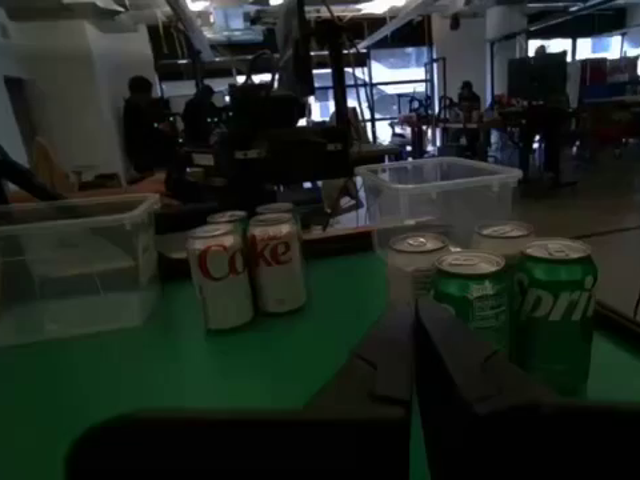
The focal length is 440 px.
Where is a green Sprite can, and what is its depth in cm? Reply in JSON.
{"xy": [556, 272], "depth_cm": 32.9}
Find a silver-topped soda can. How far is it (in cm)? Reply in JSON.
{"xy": [503, 238], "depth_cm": 39.7}
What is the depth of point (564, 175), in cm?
510.8
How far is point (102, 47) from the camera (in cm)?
434.2
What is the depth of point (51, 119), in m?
4.260
